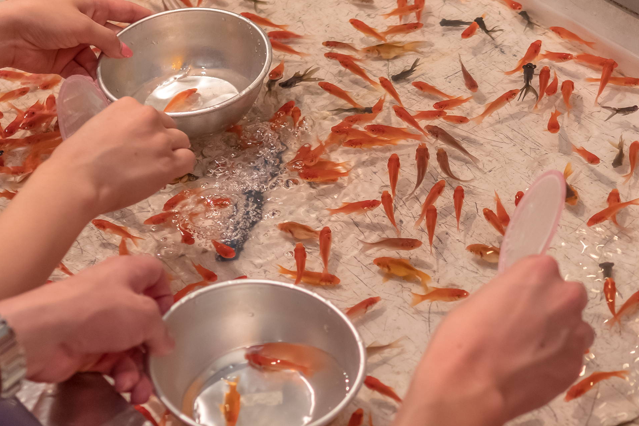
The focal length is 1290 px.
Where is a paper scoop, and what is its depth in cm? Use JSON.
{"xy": [534, 219], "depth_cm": 89.5}
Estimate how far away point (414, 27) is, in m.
1.228
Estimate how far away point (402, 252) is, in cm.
103.2
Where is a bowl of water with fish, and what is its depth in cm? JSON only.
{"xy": [257, 366], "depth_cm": 94.6}
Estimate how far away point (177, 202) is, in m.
1.079
